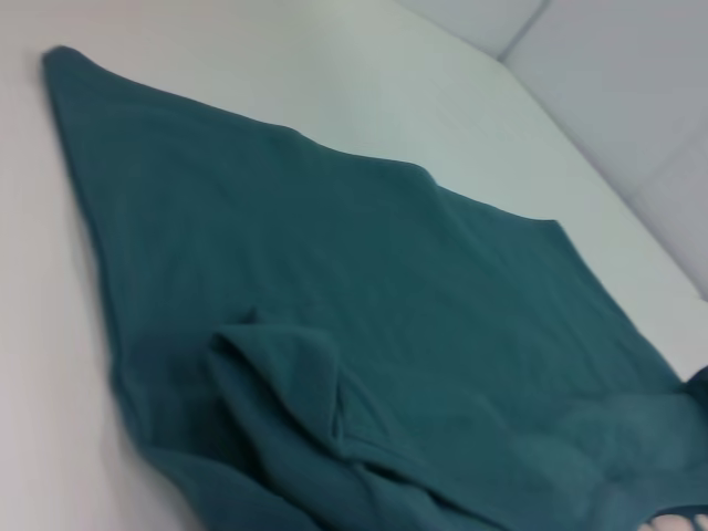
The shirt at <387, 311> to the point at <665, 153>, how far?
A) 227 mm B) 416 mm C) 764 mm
C)

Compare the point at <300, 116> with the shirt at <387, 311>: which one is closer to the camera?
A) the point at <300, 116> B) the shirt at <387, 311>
B)

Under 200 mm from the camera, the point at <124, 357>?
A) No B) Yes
A)

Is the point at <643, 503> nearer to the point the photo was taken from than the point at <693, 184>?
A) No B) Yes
B)

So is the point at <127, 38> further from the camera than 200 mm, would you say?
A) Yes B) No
A)

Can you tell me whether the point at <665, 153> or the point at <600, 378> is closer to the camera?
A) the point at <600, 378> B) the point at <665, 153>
A)

